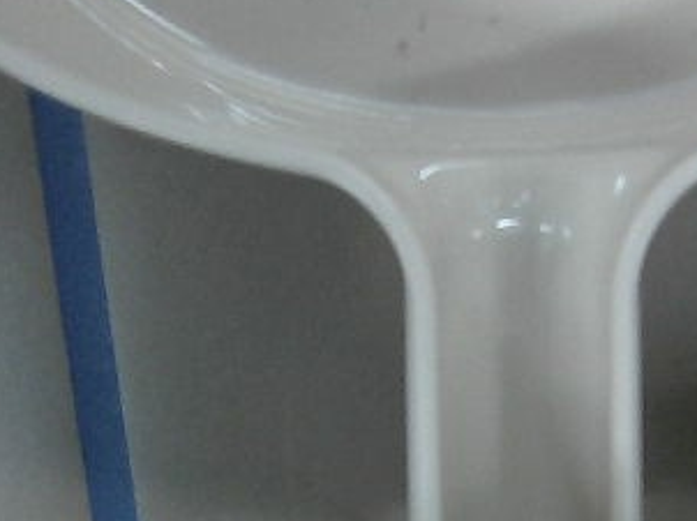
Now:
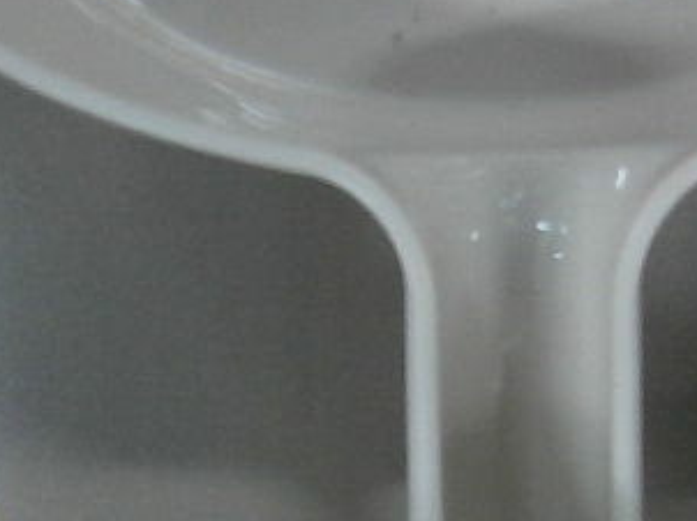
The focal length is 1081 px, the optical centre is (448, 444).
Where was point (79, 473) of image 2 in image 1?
[226, 471]
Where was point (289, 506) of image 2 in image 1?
hidden
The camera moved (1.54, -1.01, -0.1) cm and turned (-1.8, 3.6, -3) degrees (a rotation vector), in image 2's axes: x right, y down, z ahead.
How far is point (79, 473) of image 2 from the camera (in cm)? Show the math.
Match in image 1: (226, 471)
Lens distortion: small
With the camera's turn undone = (226, 471) rotated by (1.8, -3.6, 3) degrees = (154, 424)
Parallax in x = 154 - 79 = 75 px
Pixels from centre = 154 - 448 = -294 px
Depth = (focal length * move right - pixels from centre * move ahead) / parallax = (1081 * 1.54 - (-294) * (-0.1)) / 75 = (1664.74 - 29.4) / 75 = 1635.34 / 75 = 21.8 cm
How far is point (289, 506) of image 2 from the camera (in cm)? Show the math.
Match in image 1: hidden, so can't triangulate
Depth: about 22.2 cm
